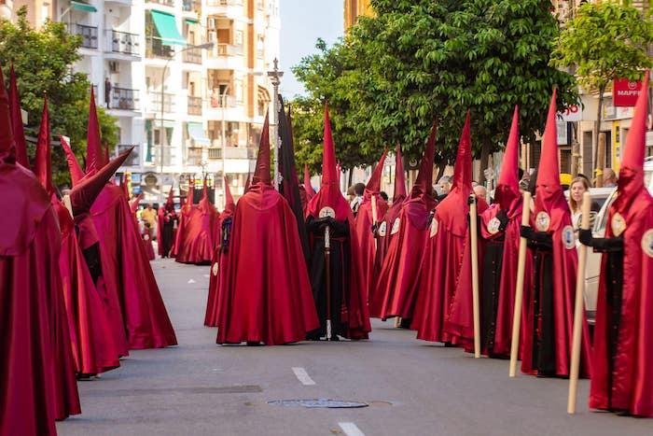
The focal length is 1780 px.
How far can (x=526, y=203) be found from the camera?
15.2m

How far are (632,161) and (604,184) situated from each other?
473 inches

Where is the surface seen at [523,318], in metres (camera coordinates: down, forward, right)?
(0.92, 16.27, 1.80)

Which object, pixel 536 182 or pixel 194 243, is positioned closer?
pixel 536 182

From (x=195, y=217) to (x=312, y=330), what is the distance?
33.5 m

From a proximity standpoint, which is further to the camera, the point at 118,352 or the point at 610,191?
the point at 610,191

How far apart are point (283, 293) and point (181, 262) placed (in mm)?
34413

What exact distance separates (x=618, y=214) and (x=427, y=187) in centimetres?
994

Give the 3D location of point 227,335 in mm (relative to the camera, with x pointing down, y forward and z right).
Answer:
(1290, 19562, -1090)

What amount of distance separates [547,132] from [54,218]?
5.84 metres

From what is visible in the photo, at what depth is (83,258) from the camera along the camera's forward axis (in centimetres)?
1545

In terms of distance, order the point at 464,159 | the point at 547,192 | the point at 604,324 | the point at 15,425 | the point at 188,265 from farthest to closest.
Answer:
1. the point at 188,265
2. the point at 464,159
3. the point at 547,192
4. the point at 604,324
5. the point at 15,425

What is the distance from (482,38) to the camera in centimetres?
3669

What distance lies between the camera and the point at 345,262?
819 inches

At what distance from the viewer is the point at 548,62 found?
34781mm

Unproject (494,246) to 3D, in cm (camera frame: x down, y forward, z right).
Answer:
(30, 1833, 173)

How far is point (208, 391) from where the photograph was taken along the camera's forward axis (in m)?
14.6

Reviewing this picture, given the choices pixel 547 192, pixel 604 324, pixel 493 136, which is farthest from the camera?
pixel 493 136

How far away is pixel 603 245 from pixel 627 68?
55.2 feet

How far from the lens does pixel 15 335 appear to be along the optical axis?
999 centimetres

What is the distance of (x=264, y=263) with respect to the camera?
1975cm

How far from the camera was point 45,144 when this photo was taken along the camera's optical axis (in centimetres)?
1304

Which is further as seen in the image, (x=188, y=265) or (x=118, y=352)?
(x=188, y=265)
